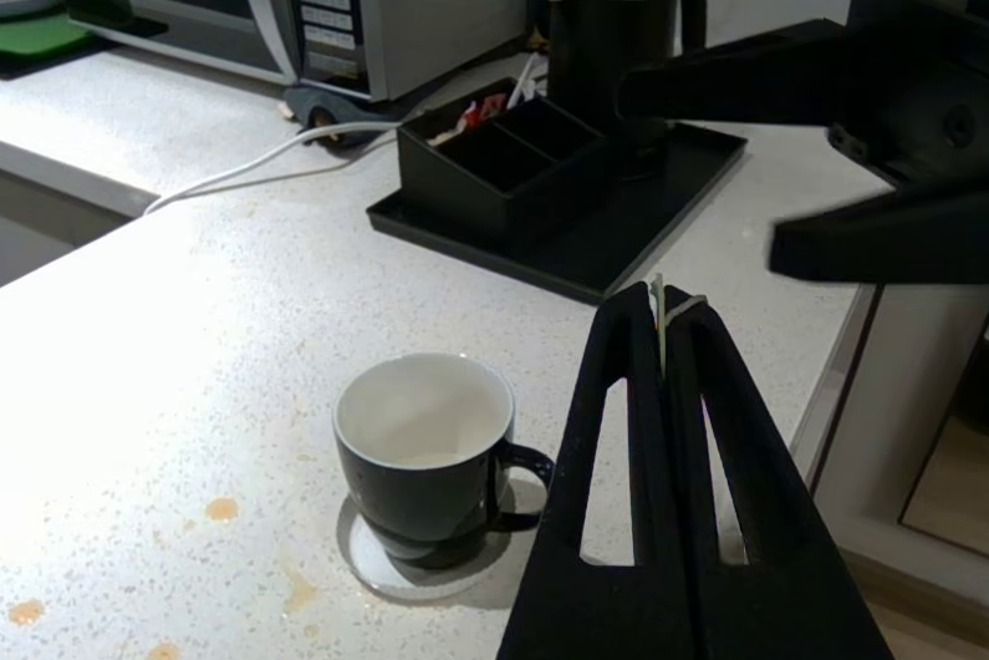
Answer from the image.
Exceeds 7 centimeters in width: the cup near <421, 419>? yes
